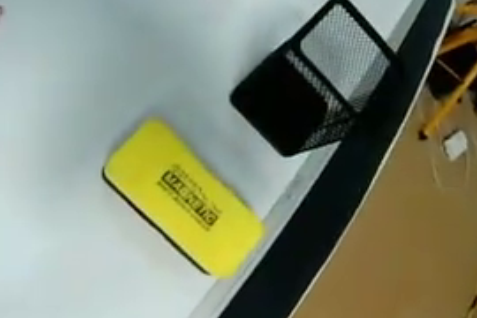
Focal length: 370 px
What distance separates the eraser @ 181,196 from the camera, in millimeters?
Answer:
It's 238mm away.
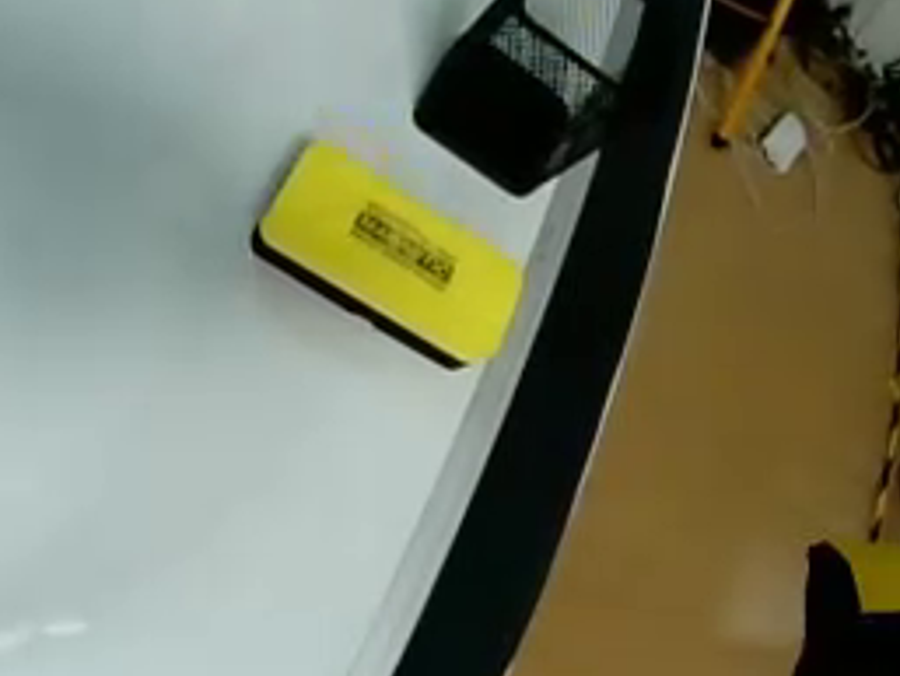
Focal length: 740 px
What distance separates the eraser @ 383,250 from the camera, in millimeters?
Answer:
It's 295mm away.
